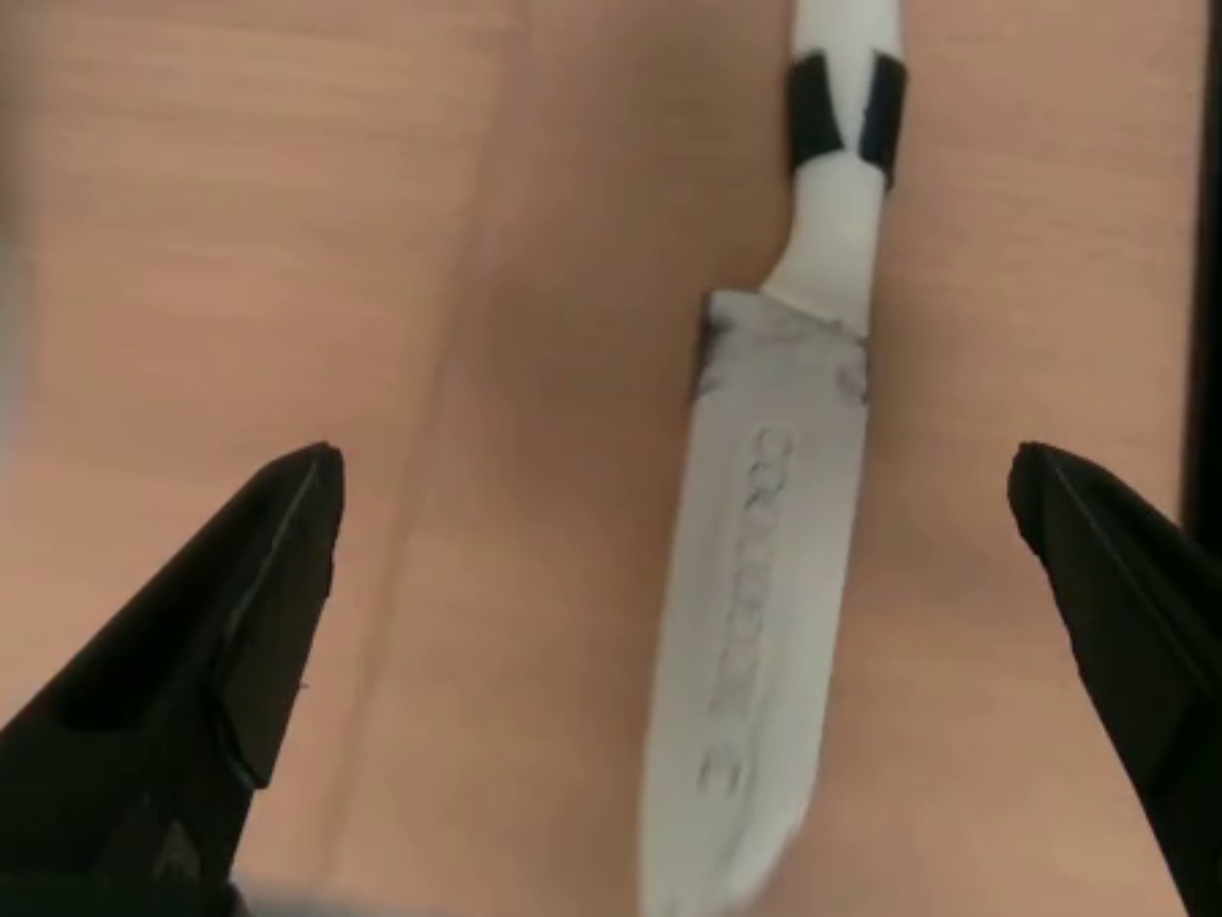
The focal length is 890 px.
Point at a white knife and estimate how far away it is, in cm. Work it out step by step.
Location: (779, 395)
Endpoints: (687, 463), (857, 487)
Span in pixels = sqrt((857 - 687)^2 + (487 - 463)^2) = 172 px
Actual span: about 4.3 cm
Depth = focal length * actual span / span in pixels = 890 * 4.3 / 172 = 22.2 cm
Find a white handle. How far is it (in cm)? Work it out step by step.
Location: (847, 72)
Endpoints: (792, 157), (892, 169)
Span in pixels = sqrt((892 - 792)^2 + (169 - 157)^2) = 101 px
Actual span: about 2.7 cm
Depth = focal length * actual span / span in pixels = 890 * 2.7 / 101 = 23.8 cm
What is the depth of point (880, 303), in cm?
23.8
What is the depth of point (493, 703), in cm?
22.4
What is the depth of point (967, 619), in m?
0.22
